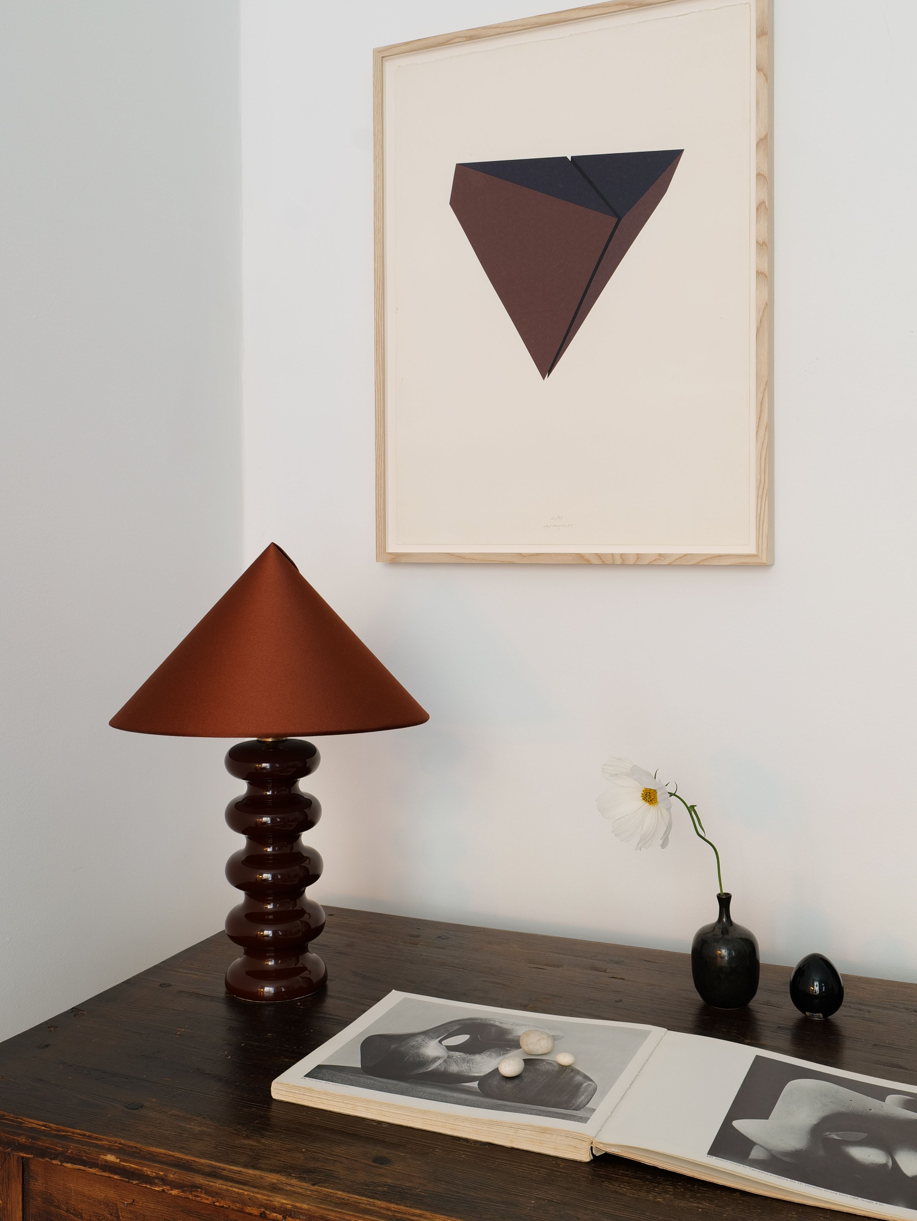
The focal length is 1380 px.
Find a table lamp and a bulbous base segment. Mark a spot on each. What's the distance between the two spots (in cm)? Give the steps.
Table lamp: at (270, 705), depth ≈ 145.5 cm
Bulbous base segment: at (275, 873), depth ≈ 159.0 cm
Offset across the image ≈ 20.3 cm
Depth offset = 159.0 − 145.5 = 13.5 cm
Distance = √(offset across the image² + depth offset²) = √(20.3² + 13.5²) = 24.4 cm
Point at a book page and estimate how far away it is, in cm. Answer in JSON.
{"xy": [469, 1061], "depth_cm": 138.9}
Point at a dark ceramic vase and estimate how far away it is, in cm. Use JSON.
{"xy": [725, 961], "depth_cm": 151.9}
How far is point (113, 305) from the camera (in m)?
1.779
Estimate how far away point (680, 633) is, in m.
1.778
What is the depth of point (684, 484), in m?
1.744
